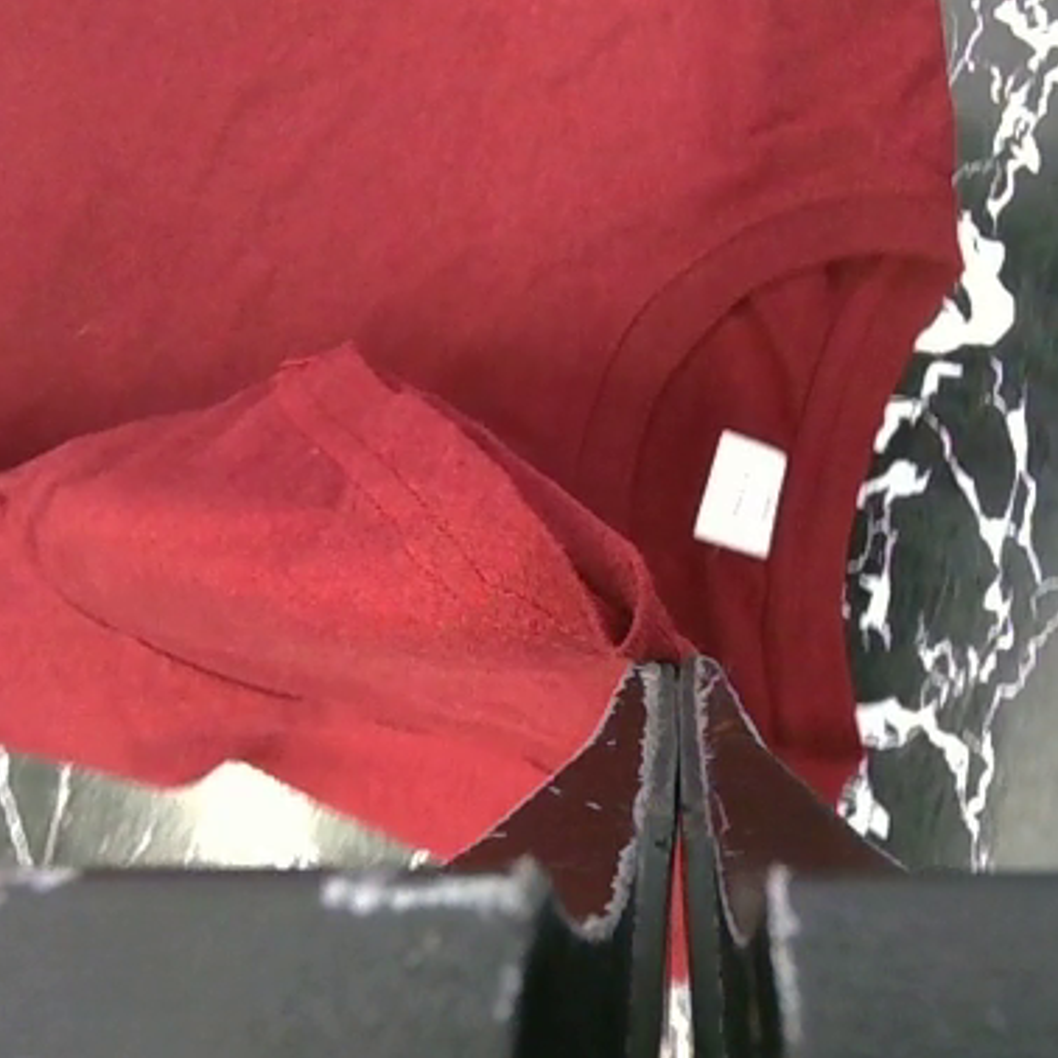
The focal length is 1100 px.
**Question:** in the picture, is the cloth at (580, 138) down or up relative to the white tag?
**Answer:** up

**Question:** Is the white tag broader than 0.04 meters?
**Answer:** no

